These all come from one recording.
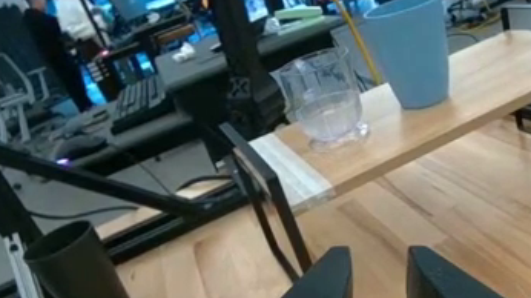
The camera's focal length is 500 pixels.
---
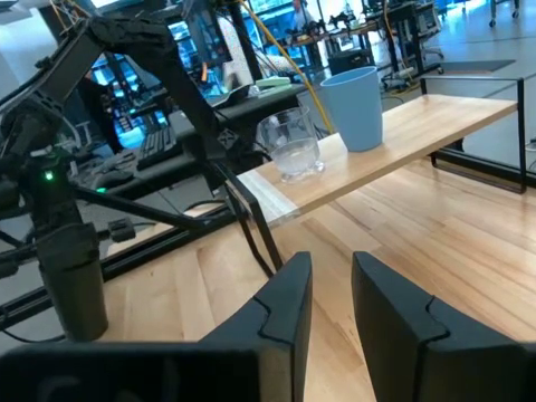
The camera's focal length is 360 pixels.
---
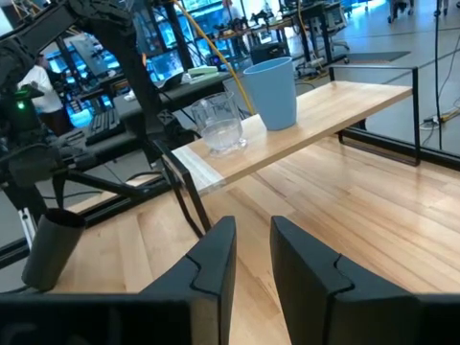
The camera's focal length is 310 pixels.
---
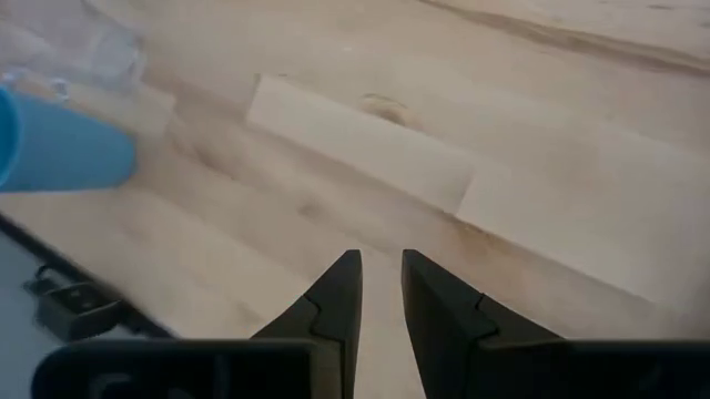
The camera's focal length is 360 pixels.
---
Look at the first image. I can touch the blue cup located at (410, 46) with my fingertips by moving six centimetres to the right, one centimetre up and forty centimetres forward.
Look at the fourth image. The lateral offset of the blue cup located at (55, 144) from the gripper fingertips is twenty-three centimetres to the left.
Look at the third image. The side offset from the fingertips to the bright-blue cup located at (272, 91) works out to six centimetres to the right.
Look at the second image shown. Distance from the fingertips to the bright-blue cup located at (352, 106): forty-one centimetres.
